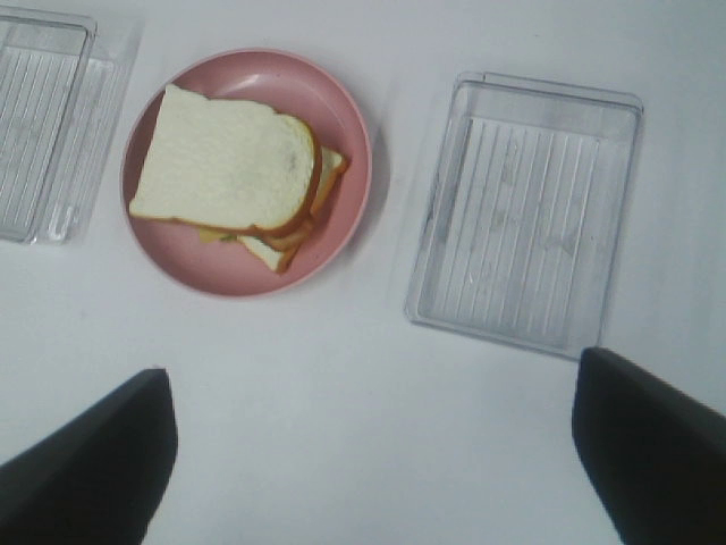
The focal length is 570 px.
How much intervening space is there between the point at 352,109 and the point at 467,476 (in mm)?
290

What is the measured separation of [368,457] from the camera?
0.427 meters

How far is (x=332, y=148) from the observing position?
461mm

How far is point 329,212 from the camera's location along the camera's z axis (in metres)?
0.455

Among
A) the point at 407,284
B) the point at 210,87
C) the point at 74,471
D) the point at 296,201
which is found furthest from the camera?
the point at 210,87

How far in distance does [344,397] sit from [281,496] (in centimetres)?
8.6

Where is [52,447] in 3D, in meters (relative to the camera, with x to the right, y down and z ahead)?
(-0.046, 0.029, 0.086)

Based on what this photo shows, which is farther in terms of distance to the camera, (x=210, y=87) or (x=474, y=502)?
(x=210, y=87)

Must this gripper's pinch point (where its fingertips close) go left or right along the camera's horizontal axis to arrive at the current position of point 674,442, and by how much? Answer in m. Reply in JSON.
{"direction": "right", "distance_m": 0.046}

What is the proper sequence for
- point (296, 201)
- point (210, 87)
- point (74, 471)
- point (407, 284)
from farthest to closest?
point (210, 87) > point (407, 284) > point (296, 201) > point (74, 471)

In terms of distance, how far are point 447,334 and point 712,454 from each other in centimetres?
35.8

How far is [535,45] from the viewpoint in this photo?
461mm

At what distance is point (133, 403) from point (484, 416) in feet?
1.180

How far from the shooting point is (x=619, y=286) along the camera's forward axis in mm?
424

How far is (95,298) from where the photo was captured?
47.6 cm

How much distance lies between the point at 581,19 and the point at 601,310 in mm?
232

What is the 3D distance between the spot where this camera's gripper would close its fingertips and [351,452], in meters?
0.332

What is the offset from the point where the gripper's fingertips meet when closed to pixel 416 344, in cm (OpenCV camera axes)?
(4.1, 4.0, 31.6)

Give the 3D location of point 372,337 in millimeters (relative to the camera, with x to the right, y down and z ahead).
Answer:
(7, 67, 441)

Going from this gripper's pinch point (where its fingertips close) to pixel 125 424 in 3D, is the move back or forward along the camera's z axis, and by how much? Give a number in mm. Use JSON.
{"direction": "back", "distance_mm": 24}

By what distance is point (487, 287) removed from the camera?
0.436m

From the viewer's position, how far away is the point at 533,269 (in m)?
0.434

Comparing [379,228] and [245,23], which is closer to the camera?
[379,228]

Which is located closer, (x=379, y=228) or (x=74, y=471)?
(x=74, y=471)

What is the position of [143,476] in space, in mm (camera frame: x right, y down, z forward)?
(-40, 40, 103)

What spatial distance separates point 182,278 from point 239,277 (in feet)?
0.143

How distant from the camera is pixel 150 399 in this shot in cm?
10.6
